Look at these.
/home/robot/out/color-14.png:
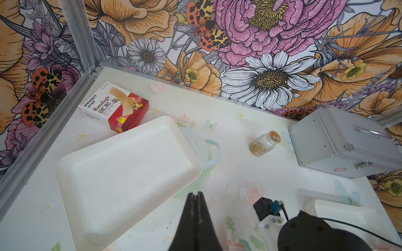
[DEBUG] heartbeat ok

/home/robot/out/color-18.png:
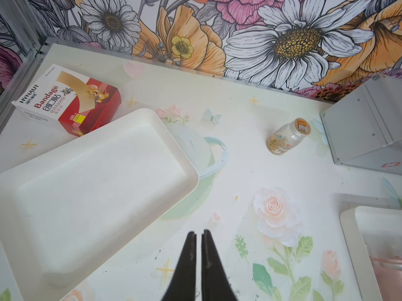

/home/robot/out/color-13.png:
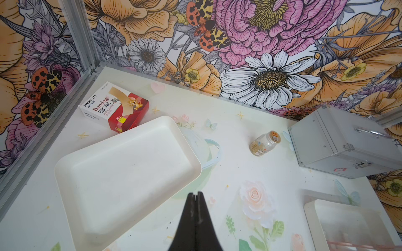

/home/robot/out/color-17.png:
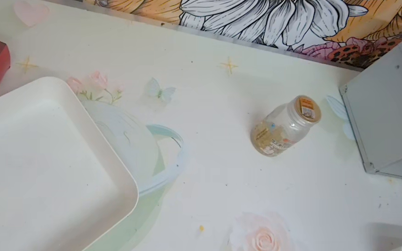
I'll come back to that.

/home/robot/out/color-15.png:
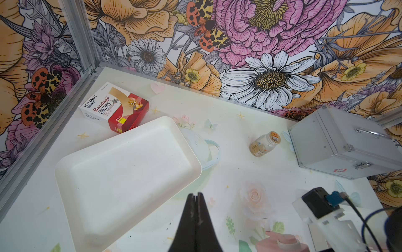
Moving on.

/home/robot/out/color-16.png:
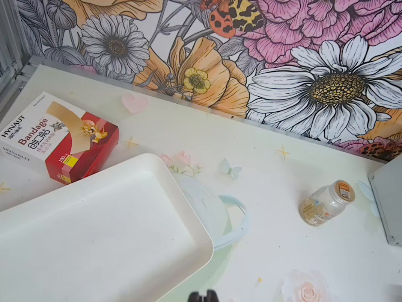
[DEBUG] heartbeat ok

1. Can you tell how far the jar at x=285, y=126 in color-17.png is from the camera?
44.1 cm
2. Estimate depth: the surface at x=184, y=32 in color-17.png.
55.9 cm
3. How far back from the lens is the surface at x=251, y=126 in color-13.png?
55.1 cm
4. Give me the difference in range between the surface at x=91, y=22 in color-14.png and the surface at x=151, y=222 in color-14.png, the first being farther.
11.9 cm
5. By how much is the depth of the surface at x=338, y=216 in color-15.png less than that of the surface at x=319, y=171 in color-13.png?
33.2 cm
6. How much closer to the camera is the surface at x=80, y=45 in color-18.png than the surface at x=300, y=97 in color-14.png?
13.2 cm
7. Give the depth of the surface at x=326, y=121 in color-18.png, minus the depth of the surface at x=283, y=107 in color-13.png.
-12.8 cm
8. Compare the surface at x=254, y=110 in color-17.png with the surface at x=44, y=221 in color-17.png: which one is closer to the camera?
the surface at x=44, y=221 in color-17.png
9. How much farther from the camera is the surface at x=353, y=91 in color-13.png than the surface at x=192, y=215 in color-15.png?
45.6 cm
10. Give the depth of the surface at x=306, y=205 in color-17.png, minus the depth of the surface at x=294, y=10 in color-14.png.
12.4 cm
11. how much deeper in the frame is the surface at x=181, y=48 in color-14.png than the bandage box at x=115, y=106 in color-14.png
8.9 cm
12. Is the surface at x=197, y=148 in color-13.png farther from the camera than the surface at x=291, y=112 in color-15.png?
nope
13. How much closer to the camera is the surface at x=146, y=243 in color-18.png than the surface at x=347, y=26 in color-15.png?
8.2 cm
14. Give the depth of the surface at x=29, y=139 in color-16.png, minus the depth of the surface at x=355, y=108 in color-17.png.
-22.8 cm
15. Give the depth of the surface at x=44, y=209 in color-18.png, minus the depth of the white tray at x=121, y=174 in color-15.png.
-6.5 cm
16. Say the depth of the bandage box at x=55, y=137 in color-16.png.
38.0 cm
